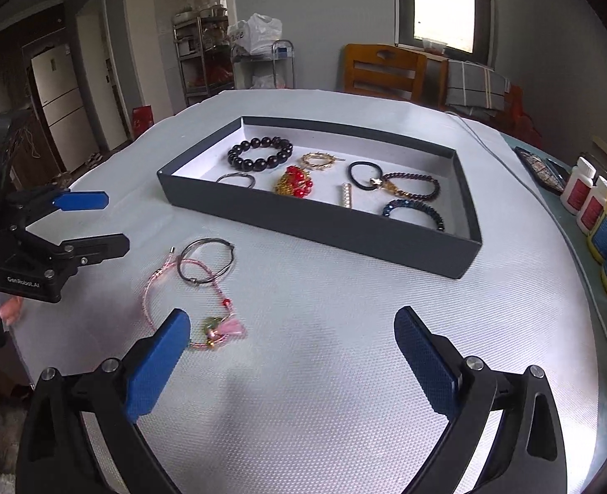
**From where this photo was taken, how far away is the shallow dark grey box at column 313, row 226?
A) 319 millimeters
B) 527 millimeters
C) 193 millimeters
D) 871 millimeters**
C)

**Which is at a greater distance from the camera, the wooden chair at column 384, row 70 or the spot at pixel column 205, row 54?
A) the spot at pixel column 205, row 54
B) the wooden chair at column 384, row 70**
A)

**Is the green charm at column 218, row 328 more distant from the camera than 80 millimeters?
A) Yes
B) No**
A)

